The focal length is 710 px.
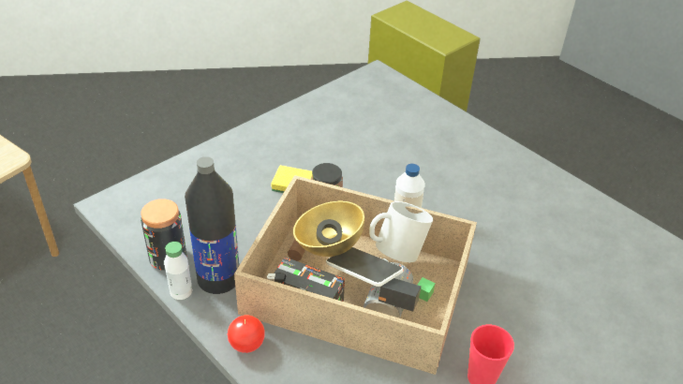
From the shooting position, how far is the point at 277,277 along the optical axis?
1359 millimetres

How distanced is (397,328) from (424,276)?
0.245 m

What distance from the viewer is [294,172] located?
1.687 meters

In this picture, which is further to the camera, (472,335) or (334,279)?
(334,279)

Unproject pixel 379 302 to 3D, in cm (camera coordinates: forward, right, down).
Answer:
(134.6, 7.3, 21.0)

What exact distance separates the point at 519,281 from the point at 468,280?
107mm

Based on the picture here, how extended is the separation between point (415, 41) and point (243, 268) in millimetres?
1215

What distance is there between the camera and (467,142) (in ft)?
6.033

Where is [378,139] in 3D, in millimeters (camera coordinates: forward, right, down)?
(1836, 97, -137)

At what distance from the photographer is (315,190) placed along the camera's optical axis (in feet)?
5.027

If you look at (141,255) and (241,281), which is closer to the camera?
(241,281)

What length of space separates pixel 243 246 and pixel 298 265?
19.0 centimetres

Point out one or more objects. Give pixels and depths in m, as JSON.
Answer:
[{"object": "bottle", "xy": [177, 272], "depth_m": 1.371}, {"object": "phone", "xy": [365, 266], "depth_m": 1.370}, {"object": "cup", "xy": [492, 347], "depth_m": 1.298}, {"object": "cube", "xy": [426, 288], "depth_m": 1.428}]

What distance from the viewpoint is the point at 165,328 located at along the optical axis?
2.439m

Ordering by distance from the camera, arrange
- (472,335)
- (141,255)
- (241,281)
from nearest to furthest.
(472,335)
(241,281)
(141,255)

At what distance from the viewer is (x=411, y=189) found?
1.535 m

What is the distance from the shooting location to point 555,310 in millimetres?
1440

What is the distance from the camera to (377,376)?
4.303 feet
